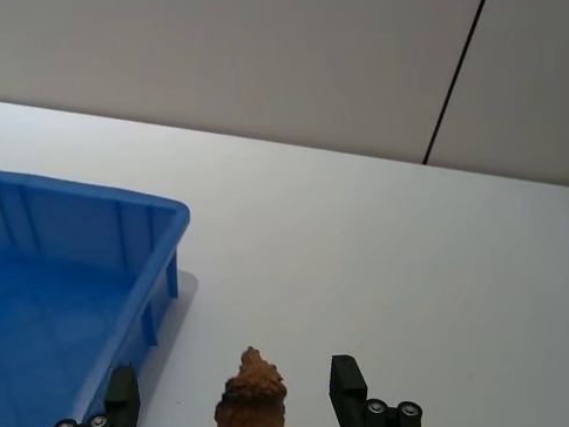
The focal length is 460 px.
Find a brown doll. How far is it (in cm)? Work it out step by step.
Position in the image: (249, 420)
Opposite edges: (216, 407), (284, 412)
Size in the image = √((284 - 216)² + (412 - 407)²) = 68 px
Physical size ≈ 3.3 cm
Distance = focal length × physical size / size in the image = 460 × 3.3 / 68 = 22.3 cm
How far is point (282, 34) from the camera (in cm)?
46.4
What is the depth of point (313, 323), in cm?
33.8
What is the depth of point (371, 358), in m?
0.317
